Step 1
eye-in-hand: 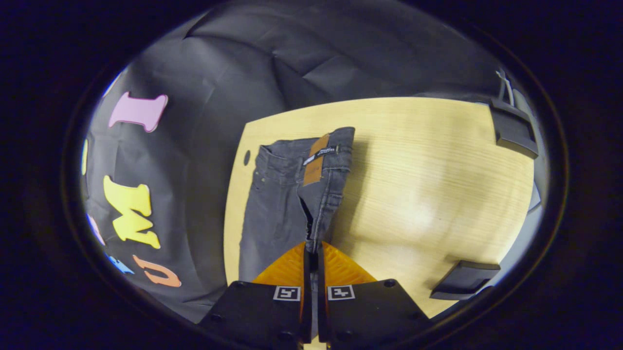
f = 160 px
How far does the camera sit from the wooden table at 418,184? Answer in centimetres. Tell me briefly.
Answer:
Somewhere near 12.9 cm.
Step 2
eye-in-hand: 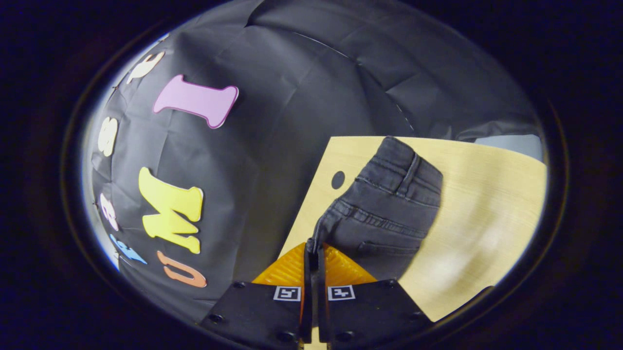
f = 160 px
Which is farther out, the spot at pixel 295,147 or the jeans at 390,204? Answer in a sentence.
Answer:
That's the spot at pixel 295,147.
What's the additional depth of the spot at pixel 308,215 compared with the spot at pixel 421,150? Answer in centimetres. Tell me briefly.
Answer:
Looks like 30.5 cm.
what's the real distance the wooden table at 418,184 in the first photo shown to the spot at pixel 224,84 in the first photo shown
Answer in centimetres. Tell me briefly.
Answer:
Straight line: 75.1 cm.
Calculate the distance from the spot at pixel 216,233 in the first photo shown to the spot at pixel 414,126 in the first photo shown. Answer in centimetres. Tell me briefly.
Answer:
Close to 82.7 cm.
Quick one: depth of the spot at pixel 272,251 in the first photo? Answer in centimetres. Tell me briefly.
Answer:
27.3 cm, roughly.
